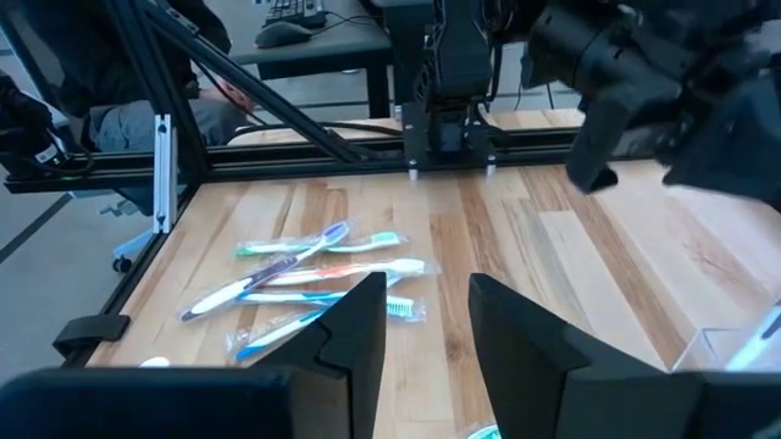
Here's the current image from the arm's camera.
How far is the toothbrush @ <334, 233> beyond where the jaws currently end, along the gripper axis? Use centimeters.
30.2
If I wanted my jaws lined up with the toothbrush @ <334, 233>, how far would I slide sideways? Use centimeters.
7.2 left
